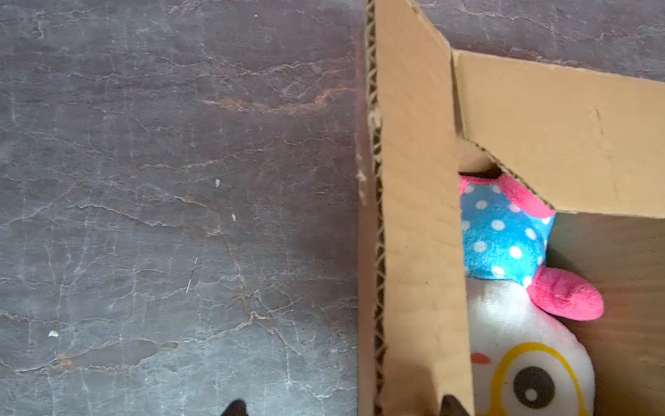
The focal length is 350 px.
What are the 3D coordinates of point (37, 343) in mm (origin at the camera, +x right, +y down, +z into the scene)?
(-196, 85, 238)

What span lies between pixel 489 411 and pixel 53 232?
1.007 feet

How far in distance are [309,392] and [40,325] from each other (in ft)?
0.617

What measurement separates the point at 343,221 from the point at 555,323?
16.4 cm

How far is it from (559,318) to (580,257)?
42mm

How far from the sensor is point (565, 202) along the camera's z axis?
0.143 meters

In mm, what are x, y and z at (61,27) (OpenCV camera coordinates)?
(-214, -133, 289)

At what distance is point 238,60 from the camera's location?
1.020ft

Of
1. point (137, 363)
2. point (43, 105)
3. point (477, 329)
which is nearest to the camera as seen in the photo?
point (477, 329)

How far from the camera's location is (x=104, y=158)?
0.273 m

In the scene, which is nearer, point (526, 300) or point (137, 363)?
point (526, 300)

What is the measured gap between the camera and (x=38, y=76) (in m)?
0.278

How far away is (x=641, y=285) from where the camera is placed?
197mm

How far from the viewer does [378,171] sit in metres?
0.097

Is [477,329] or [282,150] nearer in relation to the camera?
[477,329]

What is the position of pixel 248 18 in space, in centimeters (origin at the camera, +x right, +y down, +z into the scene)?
(-7.4, -15.9, 32.2)

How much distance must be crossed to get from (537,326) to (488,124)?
0.134m

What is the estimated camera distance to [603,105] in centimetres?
15.9

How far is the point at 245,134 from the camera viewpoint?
11.70 inches

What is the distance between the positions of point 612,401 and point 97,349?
33.5 centimetres

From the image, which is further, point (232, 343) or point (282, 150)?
point (282, 150)

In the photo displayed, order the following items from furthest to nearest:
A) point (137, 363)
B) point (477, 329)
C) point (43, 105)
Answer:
1. point (43, 105)
2. point (137, 363)
3. point (477, 329)

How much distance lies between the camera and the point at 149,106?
11.32 inches
